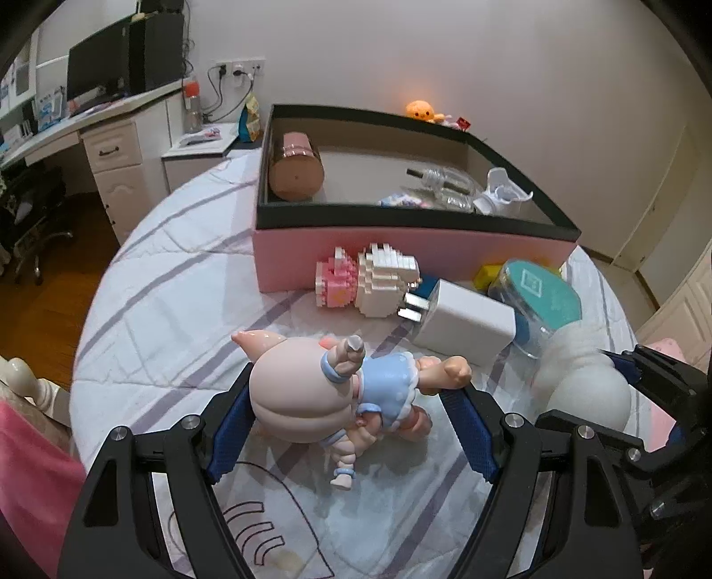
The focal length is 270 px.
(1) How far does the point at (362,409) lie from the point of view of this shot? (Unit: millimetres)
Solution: It's roughly 90 mm from the lens.
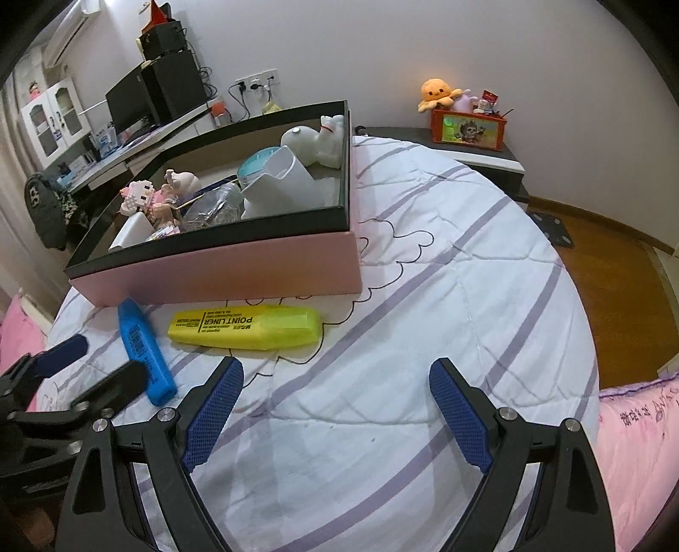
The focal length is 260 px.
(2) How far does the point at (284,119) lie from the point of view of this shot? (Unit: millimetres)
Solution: It's roughly 262 mm from the lens.
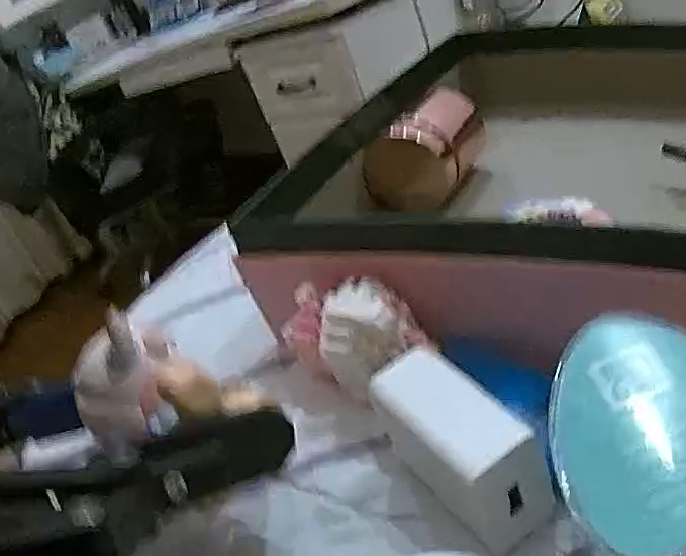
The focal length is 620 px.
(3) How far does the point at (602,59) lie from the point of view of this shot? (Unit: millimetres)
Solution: It's roughly 334 mm from the lens.
